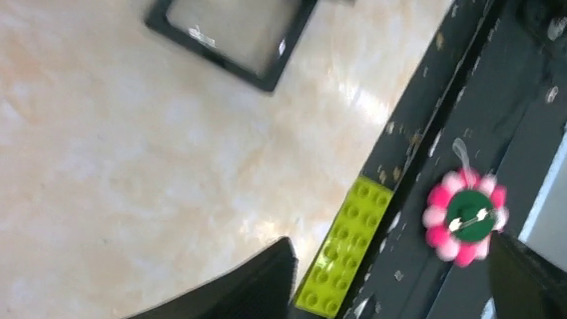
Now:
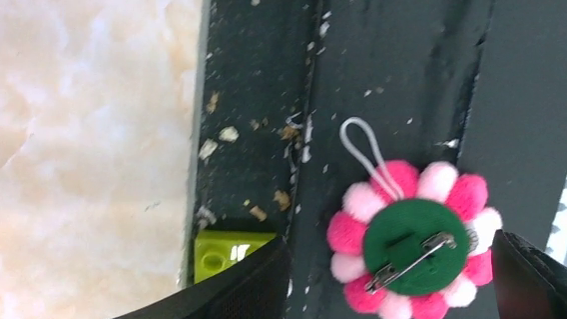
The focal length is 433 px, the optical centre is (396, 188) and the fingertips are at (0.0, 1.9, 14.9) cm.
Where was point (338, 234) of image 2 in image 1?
[437, 195]
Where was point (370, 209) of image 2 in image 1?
[456, 186]
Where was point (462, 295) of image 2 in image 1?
[484, 249]
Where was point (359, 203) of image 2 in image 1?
[452, 181]
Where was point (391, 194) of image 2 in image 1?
[468, 182]
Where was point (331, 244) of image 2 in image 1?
[430, 201]
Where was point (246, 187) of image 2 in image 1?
[385, 158]
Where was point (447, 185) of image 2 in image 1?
[492, 187]
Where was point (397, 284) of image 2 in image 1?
[458, 232]
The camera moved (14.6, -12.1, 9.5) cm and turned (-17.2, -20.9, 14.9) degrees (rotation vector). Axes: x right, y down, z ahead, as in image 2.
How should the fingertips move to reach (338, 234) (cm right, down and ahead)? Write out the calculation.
In image 1: (437, 195)
Lens distortion: small
Without the rotation = (437, 195) rotated by (17.2, 20.9, -14.9) degrees = (598, 19)
Disparity in x = 598 - 338 = 260 px
Pixels from centre = 598 - 396 = 202 px
Depth = (focal length * move right - pixels from centre * move ahead) / disparity = (433 * 14.6 - 202 * 9.5) / 260 = (6321.8 - 1919) / 260 = 4402.8 / 260 = 16.9 cm
Right of the camera = (x - centre x) * depth / focal length = (338 - 396) * 16.9 / 433 = -2.3 cm
Down from the camera = (y - centre y) * depth / focal length = (234 - 188) * 16.9 / 433 = 1.8 cm
From the fingertips = (right, down, depth) - fingertips = (-2.3, 1.8, 16.9) - (0.0, 1.9, 14.9) = (-2.3, -0.1, 2.0) cm
If I closed now, would that point be between the fingertips? maybe
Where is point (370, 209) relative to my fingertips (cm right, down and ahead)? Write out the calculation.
In image 1: (456, 186)
Lens distortion: small
Without the rotation = (456, 186) rotated by (17.2, 20.9, -14.9) degrees = (620, 0)
Disparity in x = 620 - 370 = 250 px
Pixels from centre = 620 - 396 = 224 px
Depth = (focal length * move right - pixels from centre * move ahead) / disparity = (433 * 14.6 - 224 * 9.5) / 250 = (6321.8 - 2128) / 250 = 4193.8 / 250 = 16.8 cm
Right of the camera = (x - centre x) * depth / focal length = (370 - 396) * 16.8 / 433 = -1.0 cm
Down from the camera = (y - centre y) * depth / focal length = (209 - 188) * 16.8 / 433 = 0.8 cm
From the fingertips = (right, down, depth) - fingertips = (-1.0, 0.8, 16.8) - (0.0, 1.9, 14.9) = (-1.0, -1.1, 1.9) cm
If I closed now, would that point be between the fingertips? no
